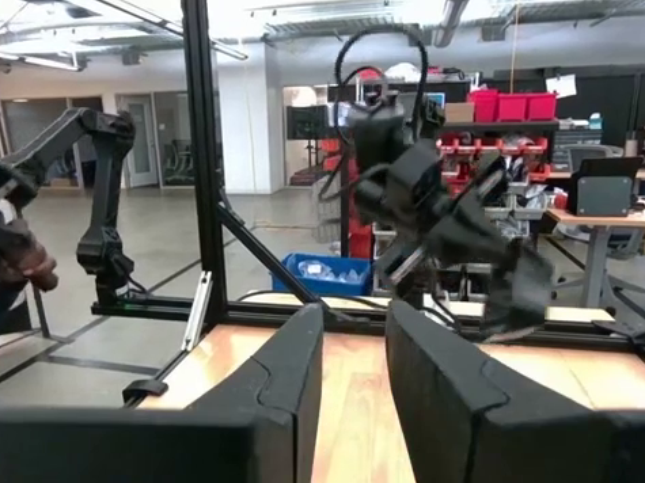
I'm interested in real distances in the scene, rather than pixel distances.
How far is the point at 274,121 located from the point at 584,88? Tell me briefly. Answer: My estimate is 3.46 metres.
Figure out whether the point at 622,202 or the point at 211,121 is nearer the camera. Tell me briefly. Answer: It looks like the point at 211,121 is nearer.
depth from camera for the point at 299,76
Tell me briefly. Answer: Its depth is about 5.61 metres.
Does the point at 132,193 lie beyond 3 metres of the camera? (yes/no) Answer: Yes.
